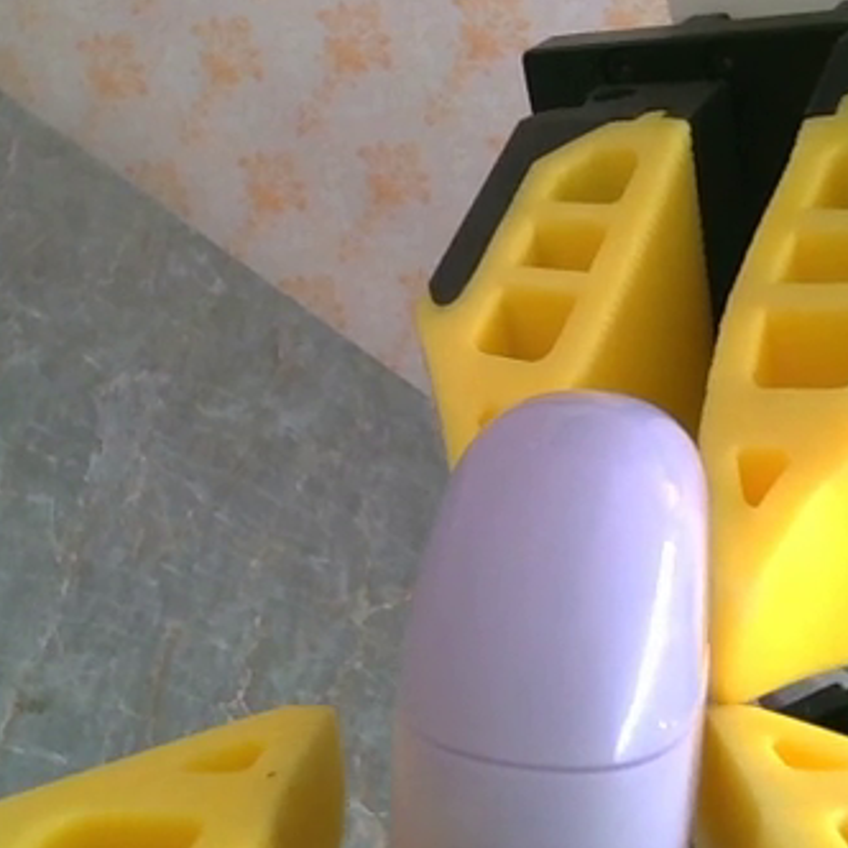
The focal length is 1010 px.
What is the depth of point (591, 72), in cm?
15.2
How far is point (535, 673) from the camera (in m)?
0.072
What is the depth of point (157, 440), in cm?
52.4
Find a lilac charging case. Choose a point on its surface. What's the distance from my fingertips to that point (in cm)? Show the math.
Where the fingertips would meet: pixel (513, 752), depth ≈ 9.4 cm
Lilac charging case: pixel (555, 639), depth ≈ 7.3 cm
Forward = object depth - fingertip depth = 7.3 - 9.4 = -2.1 cm
Right of the fingertips ≈ 0.3 cm
Down from the fingertips ≈ -1.6 cm
Total distance = √(forward² + right² + down²) = √((-2.1)² + 0.3² + (-1.6)²) = 2.7 cm
